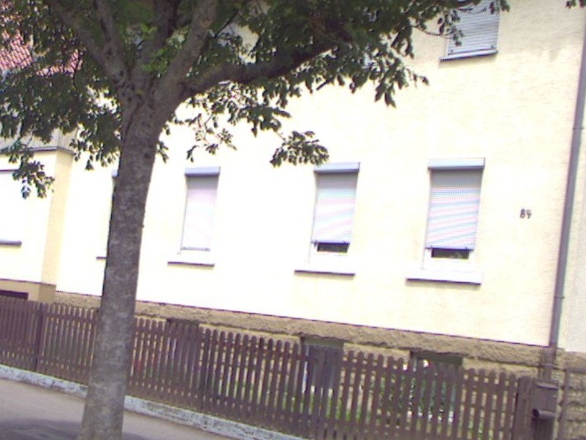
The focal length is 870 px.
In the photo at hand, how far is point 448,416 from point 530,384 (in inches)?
45.2

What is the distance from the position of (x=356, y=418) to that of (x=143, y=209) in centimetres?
610

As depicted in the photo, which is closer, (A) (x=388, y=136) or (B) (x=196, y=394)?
(B) (x=196, y=394)

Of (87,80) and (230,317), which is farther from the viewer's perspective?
(230,317)

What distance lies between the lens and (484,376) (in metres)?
11.3

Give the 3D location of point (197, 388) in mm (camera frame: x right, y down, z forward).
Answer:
(-1285, 2200, 11719)

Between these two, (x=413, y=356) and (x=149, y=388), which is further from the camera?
(x=413, y=356)

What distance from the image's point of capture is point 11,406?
1070cm

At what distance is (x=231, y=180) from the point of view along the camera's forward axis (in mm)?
15708

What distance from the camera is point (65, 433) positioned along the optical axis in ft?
30.7

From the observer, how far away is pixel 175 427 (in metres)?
11.4

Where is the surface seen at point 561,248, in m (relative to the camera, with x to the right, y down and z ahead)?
(3.44, 0.39, 12.47)

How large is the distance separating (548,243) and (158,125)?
27.2ft

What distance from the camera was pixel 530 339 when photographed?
12.5m

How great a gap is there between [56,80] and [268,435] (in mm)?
5446

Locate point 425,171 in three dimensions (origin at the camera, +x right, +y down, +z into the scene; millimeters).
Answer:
(1881, -676, 13726)

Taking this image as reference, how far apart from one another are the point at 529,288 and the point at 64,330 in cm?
677

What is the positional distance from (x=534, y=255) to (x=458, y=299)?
1.16 m

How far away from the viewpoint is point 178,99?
547 centimetres

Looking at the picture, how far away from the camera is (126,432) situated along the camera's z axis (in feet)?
17.4

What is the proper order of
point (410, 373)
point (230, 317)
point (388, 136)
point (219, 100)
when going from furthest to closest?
point (230, 317) > point (388, 136) > point (410, 373) > point (219, 100)

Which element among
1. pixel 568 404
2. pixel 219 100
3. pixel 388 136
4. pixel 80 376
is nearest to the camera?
pixel 219 100

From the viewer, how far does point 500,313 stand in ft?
41.8
